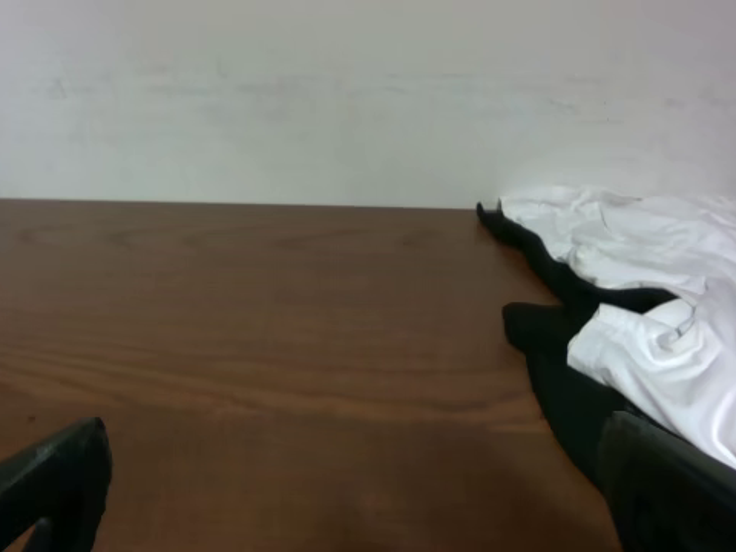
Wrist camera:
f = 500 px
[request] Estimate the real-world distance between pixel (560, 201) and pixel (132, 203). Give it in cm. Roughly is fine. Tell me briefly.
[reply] The actual distance between pixel (560, 201) and pixel (132, 203) is close to 53 cm.
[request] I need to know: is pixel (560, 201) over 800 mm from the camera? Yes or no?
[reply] no
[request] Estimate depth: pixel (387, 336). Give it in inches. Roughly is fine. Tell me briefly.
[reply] In camera coordinates, pixel (387, 336) has a depth of 16 in.
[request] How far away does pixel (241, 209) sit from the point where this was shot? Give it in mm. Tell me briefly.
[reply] Pixel (241, 209) sits 622 mm from the camera.
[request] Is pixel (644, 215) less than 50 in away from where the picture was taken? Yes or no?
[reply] yes
